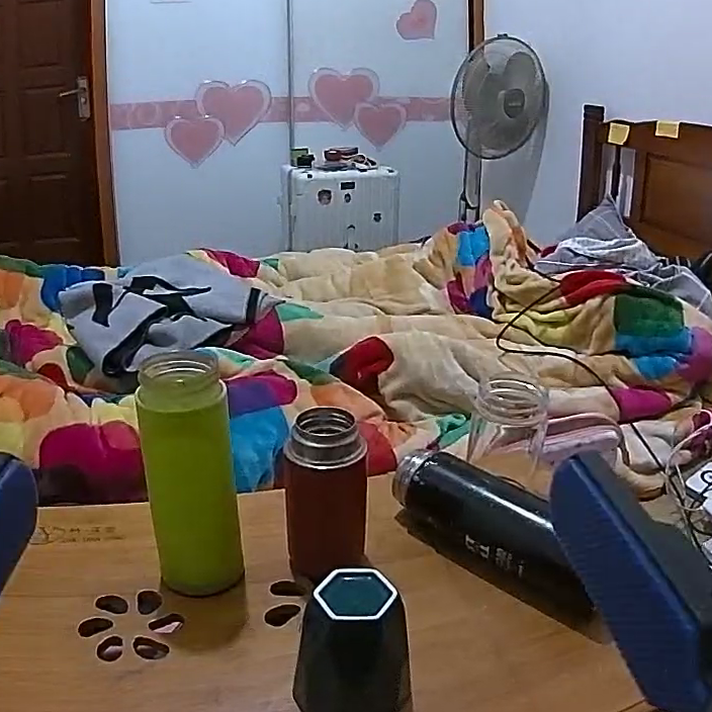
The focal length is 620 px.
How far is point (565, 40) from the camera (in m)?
1.917
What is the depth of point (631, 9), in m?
1.554
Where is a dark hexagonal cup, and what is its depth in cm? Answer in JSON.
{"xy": [353, 650], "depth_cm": 29.5}
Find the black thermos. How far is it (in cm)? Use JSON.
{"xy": [493, 544], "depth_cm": 42.7}
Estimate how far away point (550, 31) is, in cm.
199.6
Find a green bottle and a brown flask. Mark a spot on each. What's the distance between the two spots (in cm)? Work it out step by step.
Green bottle: pixel (186, 473), depth ≈ 39.7 cm
Brown flask: pixel (326, 501), depth ≈ 42.3 cm
Difference across the image ≈ 9.9 cm
Depth difference = 42.3 - 39.7 = 2.6 cm
Total distance = √(difference across the image² + depth difference²) = √(9.9² + 2.6²) = 10.2 cm
